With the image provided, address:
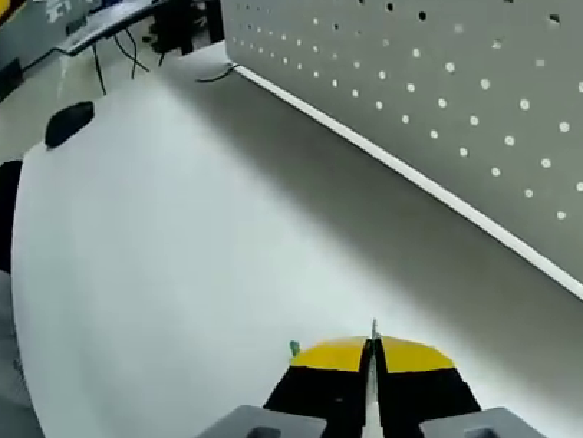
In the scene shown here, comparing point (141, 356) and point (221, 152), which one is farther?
point (221, 152)

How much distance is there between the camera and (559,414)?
97 mm

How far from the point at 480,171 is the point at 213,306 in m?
0.192

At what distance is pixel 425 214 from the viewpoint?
0.204 m

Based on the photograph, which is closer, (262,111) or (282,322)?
(282,322)

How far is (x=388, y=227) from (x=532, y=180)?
0.334ft

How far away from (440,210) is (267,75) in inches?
9.81

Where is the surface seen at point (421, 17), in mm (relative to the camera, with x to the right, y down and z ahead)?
(70, -120, 139)

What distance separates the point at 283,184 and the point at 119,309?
0.526 ft

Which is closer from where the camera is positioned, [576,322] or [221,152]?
[576,322]

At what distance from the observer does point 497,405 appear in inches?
4.53

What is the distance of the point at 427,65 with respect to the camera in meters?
0.157

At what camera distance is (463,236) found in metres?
0.188

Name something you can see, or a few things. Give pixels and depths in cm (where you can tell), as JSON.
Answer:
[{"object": "pegboard", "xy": [537, 58], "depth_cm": 9.5}, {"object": "thin green hook", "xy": [295, 348]}, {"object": "table", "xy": [175, 244], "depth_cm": 21.6}]

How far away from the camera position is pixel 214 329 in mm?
173

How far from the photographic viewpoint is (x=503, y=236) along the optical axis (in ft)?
0.583

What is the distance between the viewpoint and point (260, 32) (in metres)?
0.294

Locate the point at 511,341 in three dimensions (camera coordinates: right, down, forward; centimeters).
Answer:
(12.5, 7.8, 13.6)
